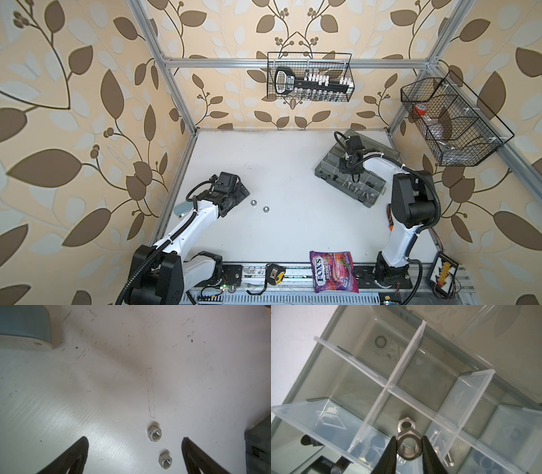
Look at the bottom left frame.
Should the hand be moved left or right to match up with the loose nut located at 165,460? right
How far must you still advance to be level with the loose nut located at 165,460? ~53 mm
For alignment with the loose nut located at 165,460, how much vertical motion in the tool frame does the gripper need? 127 mm down
